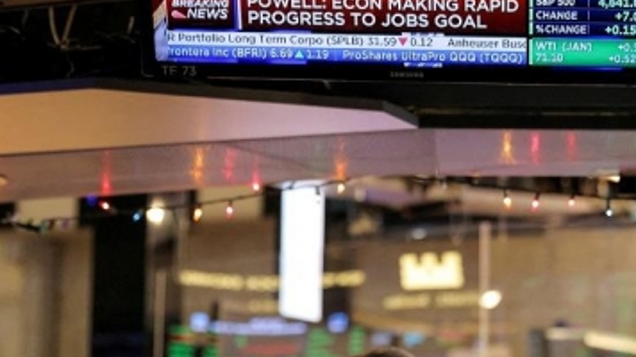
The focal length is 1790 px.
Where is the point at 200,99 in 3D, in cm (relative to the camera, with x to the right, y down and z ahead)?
(-33, -22, 507)

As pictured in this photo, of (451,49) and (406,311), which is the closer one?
(451,49)

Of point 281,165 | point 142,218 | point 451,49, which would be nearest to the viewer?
point 451,49

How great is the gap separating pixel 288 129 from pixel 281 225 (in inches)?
212

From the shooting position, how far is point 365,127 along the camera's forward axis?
5409mm

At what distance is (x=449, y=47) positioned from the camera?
12.4 feet

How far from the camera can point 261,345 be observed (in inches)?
426

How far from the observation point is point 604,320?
1065 cm

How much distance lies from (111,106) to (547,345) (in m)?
5.96

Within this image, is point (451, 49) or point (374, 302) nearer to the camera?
point (451, 49)

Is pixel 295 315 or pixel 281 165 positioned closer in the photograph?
pixel 281 165

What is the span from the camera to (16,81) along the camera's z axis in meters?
5.19

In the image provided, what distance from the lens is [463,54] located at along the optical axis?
149 inches

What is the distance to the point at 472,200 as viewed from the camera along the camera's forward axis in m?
10.9

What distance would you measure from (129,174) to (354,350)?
4.84m

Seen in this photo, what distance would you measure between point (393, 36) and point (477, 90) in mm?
1666

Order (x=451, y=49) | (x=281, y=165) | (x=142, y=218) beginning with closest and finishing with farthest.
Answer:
(x=451, y=49)
(x=281, y=165)
(x=142, y=218)

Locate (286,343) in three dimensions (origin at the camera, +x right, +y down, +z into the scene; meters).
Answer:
(-0.19, 1.00, 10.88)

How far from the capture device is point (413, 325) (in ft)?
36.1

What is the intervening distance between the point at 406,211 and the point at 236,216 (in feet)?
3.43

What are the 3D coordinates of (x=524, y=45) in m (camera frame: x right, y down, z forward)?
(0.44, -0.28, 3.78)

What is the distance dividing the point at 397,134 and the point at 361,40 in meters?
1.75

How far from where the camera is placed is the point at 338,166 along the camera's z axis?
6139 millimetres
